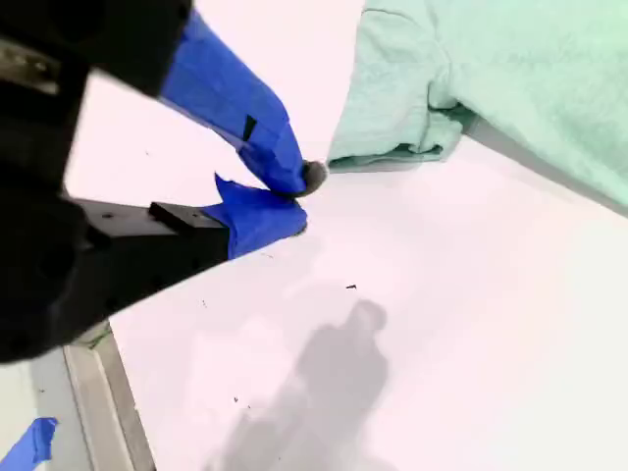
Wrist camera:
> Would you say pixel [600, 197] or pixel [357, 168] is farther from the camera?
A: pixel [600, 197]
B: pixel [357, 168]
B
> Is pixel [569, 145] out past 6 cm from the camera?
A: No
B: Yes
B
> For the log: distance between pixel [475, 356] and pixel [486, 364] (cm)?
0.4 cm
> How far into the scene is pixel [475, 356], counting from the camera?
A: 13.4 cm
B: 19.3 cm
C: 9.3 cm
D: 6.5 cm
A
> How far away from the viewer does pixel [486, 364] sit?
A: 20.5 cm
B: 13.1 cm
B
